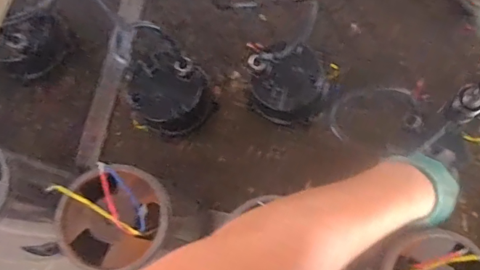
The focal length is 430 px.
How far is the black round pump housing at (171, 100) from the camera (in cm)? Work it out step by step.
Endpoints: (127, 95), (214, 95)
Actual size: about 13.6 cm
Size in the image = 214 - 127 = 87 px
Distance from the camera = focal length * actual size / size in the image = 430 * 13.6 / 87 = 67.2 cm
